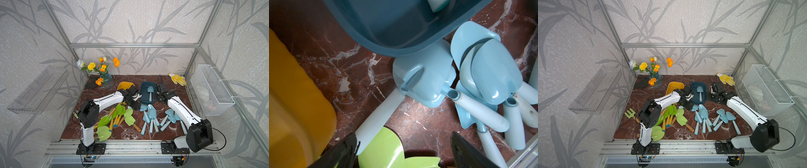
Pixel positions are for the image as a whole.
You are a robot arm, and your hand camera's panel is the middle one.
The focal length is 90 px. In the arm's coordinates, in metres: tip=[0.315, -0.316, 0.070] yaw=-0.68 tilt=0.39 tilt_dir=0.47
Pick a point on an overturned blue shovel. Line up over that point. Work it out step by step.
Overturned blue shovel: pixel (423, 81)
Spot straight below the gripper: (397, 112)
Gap right in the image ≈ 0.032 m
Gap up in the image ≈ 0.050 m
Image right, in the arm's axes = (cos(yaw), sin(yaw)) = (cos(-0.68), sin(-0.68)) = (0.778, -0.629)
Image up, in the arm's axes = (-sin(yaw), cos(yaw)) = (0.629, 0.778)
Move = gap right × image right + gap up × image up = 0.032 × (0.778, -0.629) + 0.050 × (0.629, 0.778) = (0.056, 0.019) m
New position = tip + move = (0.315, -0.316) + (0.056, 0.019) = (0.371, -0.297) m
Length of the move = √(0.056² + 0.019²) = 0.059 m
Lined up to begin with (within 0.02 m)? 0.059 ≥ 0.02, so no
